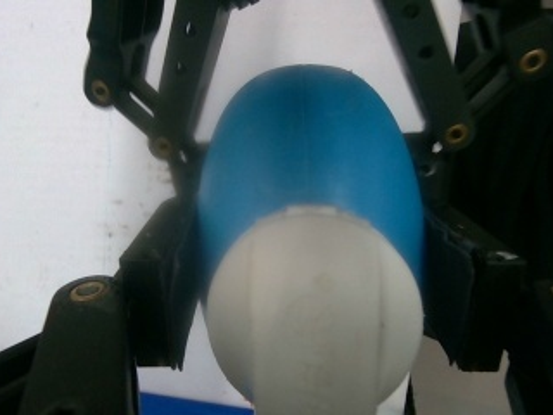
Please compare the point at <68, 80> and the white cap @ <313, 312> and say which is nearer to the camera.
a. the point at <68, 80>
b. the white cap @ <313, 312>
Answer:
b
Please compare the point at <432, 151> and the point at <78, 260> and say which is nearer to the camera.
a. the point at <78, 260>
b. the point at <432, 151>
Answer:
b
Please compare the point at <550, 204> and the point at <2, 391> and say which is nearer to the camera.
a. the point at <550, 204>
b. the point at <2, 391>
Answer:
b
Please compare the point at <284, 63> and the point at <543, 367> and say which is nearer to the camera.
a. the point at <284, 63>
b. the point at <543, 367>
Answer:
b
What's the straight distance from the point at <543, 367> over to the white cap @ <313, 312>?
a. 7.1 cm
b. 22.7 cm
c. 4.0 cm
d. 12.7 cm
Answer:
c
